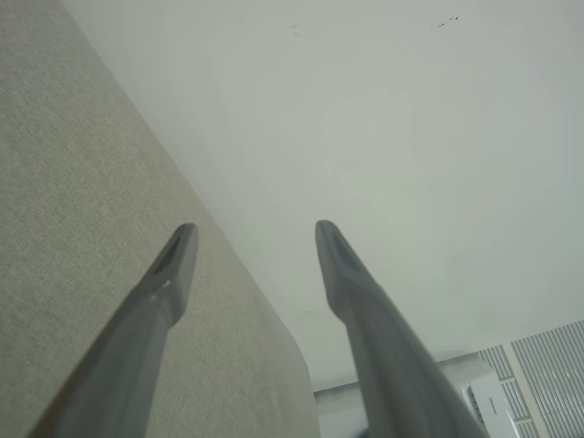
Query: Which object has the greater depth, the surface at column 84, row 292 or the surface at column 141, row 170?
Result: The surface at column 141, row 170.
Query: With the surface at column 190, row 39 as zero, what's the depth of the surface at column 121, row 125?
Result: Roughly -17.1 centimetres.
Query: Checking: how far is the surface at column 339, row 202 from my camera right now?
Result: Roughly 73.2 centimetres.
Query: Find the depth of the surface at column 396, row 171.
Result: Roughly 70.6 centimetres.
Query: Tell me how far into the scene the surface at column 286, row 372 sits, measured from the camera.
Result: Roughly 54.4 centimetres.
